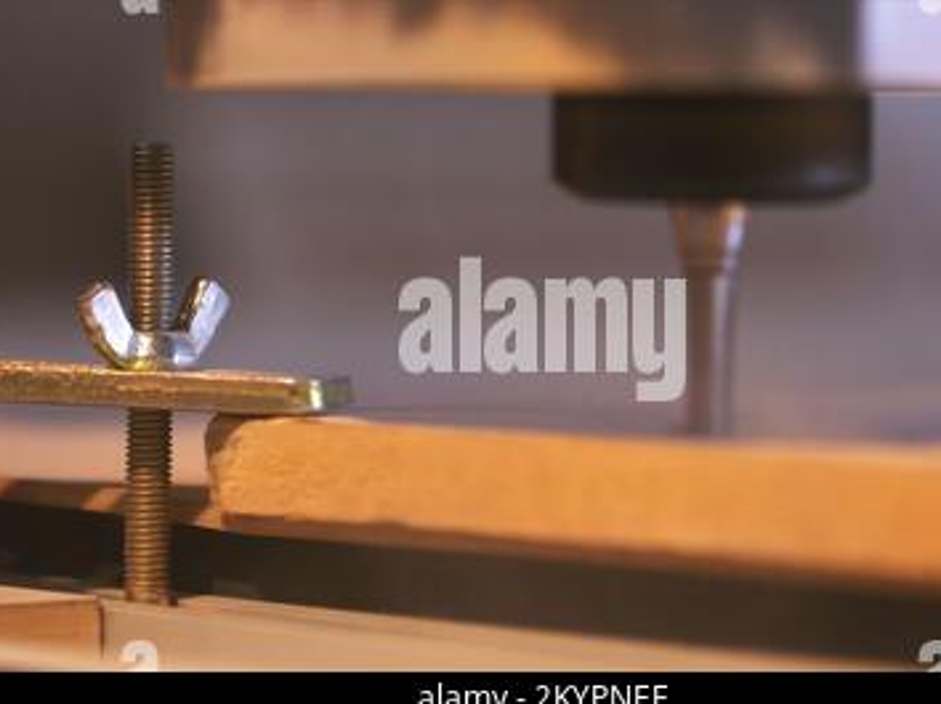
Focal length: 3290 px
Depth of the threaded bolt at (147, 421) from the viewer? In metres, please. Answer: 0.624 metres
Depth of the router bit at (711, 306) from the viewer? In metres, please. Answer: 0.588 metres
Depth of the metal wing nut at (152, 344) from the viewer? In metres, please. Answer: 0.621 metres
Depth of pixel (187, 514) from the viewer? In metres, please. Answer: 0.641 metres
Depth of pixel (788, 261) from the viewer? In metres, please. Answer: 0.734 metres
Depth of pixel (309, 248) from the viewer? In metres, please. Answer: 0.718 metres
